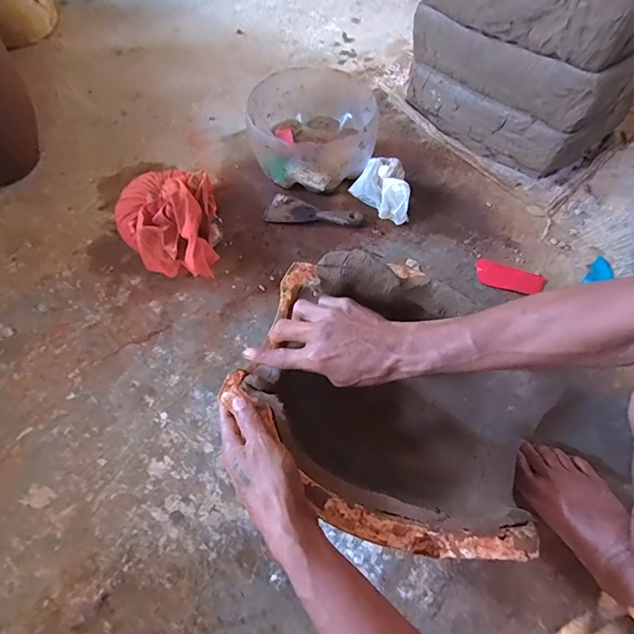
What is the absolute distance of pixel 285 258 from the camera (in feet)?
2.353

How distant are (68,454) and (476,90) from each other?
91.3cm

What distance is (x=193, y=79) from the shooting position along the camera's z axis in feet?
3.201

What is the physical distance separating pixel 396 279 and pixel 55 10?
1.255 metres

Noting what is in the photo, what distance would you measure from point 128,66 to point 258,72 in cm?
32.6

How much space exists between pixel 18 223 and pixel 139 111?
37.1cm

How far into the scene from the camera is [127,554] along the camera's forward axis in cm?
48.8

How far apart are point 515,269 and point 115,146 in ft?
2.711

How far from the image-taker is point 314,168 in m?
0.713

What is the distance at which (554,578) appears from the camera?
47.3cm

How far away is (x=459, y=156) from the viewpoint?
0.847m

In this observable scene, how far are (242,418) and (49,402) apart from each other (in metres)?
0.356

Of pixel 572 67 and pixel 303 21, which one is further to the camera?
pixel 303 21

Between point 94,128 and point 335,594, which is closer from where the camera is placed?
point 335,594

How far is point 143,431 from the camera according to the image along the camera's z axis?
0.564 meters

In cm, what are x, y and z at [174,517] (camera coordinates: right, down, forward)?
(-17.8, 24.9, 50.9)

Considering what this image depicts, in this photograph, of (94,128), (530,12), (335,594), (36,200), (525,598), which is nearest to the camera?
(335,594)

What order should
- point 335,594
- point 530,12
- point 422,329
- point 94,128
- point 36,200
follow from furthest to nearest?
1. point 94,128
2. point 36,200
3. point 530,12
4. point 422,329
5. point 335,594

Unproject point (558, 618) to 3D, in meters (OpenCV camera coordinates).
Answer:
(0.268, 0.335, 0.454)

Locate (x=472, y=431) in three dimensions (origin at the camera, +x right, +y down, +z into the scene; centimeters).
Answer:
(19.6, 14.4, 51.6)

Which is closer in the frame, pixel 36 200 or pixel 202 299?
pixel 202 299

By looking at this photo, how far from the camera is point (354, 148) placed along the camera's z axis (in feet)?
2.364

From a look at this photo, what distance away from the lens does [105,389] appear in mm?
599
